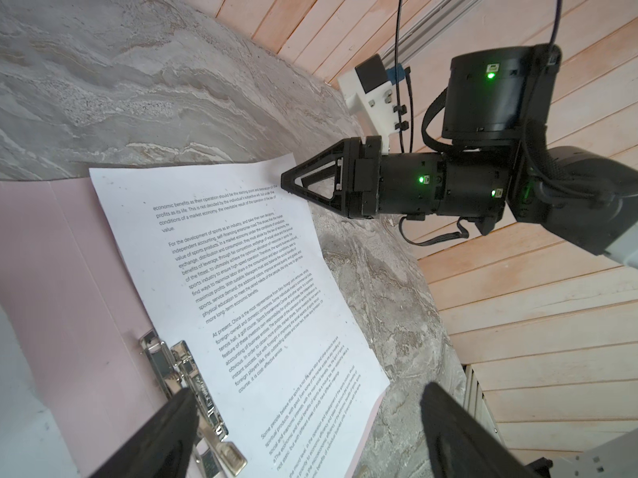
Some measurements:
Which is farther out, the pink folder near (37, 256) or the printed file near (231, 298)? printed file
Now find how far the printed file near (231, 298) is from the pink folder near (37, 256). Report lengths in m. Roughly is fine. 0.12
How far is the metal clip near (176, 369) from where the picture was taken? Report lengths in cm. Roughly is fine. 17
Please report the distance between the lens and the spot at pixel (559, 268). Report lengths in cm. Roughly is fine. 59
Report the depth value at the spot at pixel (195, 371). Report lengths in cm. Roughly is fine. 18
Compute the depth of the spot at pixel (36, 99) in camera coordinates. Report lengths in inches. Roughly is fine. 7
